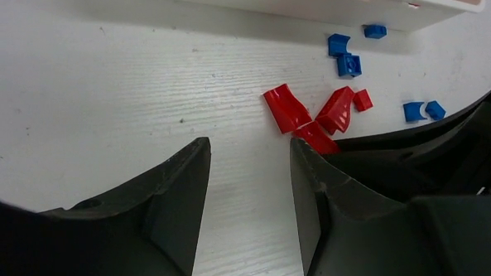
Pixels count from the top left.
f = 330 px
Operator: If the small blue brick at column 337, row 41 were pushed sideways toward the image's middle, would it go right or left?
Robot: left
Operator: If the camera pans left, does the blue square lego at column 348, row 63 leave the frame earlier or later than whatever is at the centre right now?
Robot: earlier
